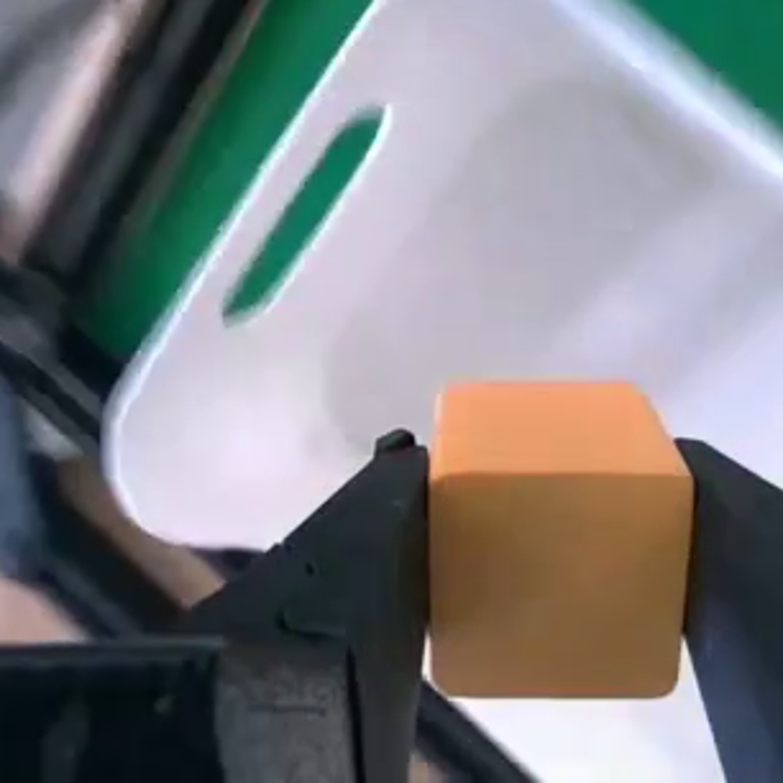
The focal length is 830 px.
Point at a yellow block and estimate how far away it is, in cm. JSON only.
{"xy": [561, 492], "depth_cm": 9.1}
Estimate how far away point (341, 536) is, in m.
0.08
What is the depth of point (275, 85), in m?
0.24
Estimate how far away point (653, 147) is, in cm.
20.7
